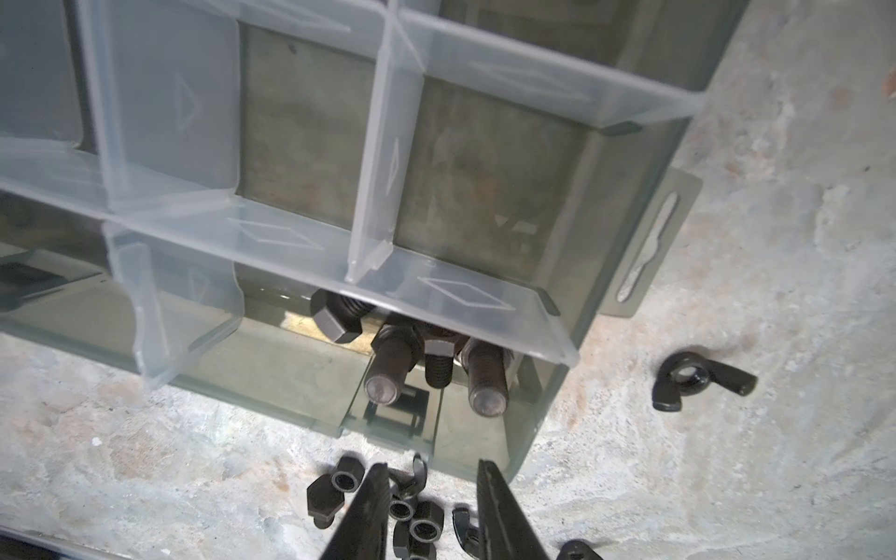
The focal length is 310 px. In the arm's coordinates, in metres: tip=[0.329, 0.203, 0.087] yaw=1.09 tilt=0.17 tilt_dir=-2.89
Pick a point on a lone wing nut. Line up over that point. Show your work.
Lone wing nut: at (698, 381)
Going straight down, the gripper lands at: (450, 373)
Error right in the image ≈ 0.116 m
Error up in the image ≈ -0.005 m
Image right, in the arm's axes = (cos(yaw), sin(yaw)) = (cos(1.09), sin(1.09)) = (0.462, 0.887)
Image up, in the arm's axes = (-sin(yaw), cos(yaw)) = (-0.887, 0.462)
Move = error right × image right + error up × image up = 0.116 × (0.462, 0.887) + (-0.005) × (-0.887, 0.462) = (0.058, 0.101) m
New position = tip + move = (0.329, 0.203) + (0.058, 0.101) = (0.387, 0.304) m
Distance to move = √(0.058² + 0.101²) = 0.116 m
Already lined up (within 0.02 m)? 0.116 ≥ 0.02, so no
